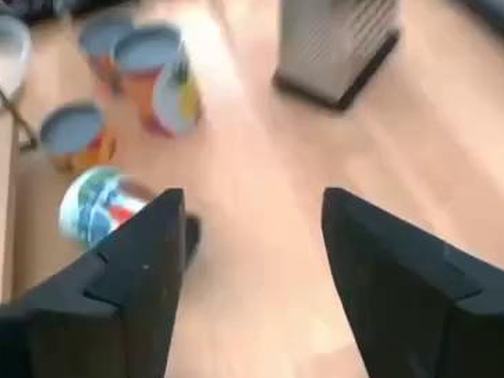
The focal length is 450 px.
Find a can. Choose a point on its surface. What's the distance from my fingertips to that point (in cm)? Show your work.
Where the fingertips would meet: pixel (262, 213), depth: about 10.9 cm
Can: pixel (151, 59), depth: about 38.6 cm
Ahead = object depth - fingertip depth = 38.6 - 10.9 = 27.7 cm
Right of the fingertips: about -6.8 cm
Down from the fingertips: about -8.4 cm
Distance = sqrt(ahead^2 + right^2 + down^2) = sqrt(27.7^2 + (-6.8)^2 + (-8.4)^2) = 29.7 cm
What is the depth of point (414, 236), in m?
0.077
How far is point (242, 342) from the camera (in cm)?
29.6
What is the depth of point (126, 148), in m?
0.431
